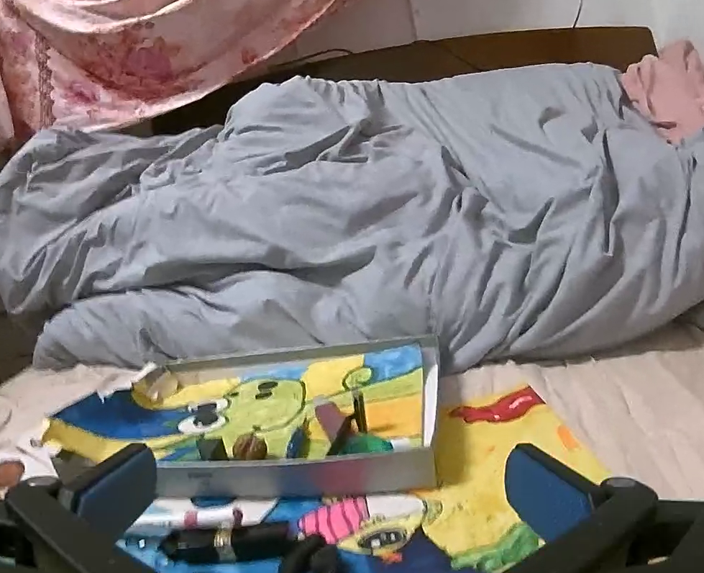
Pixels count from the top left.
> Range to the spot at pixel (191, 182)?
~0.840 m
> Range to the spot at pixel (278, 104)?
~0.918 m
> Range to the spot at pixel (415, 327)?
~0.586 m
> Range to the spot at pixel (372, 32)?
~1.413 m
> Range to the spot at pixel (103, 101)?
~1.287 m
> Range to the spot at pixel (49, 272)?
~0.826 m
